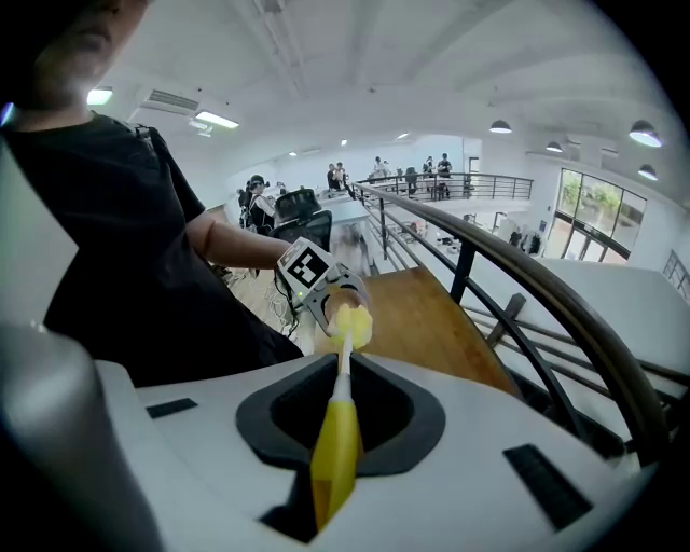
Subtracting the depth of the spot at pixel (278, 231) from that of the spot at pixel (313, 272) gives -84 centimetres.
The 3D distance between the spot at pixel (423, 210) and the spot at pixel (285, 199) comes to 90 centimetres.
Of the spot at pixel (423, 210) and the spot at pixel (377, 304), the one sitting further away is the spot at pixel (423, 210).
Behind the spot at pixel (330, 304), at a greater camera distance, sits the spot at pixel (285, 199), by 73 centimetres.
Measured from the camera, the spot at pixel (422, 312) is 62 centimetres away.
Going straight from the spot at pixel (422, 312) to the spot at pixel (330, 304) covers 48 centimetres.
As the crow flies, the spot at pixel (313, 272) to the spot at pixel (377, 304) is 52 centimetres.
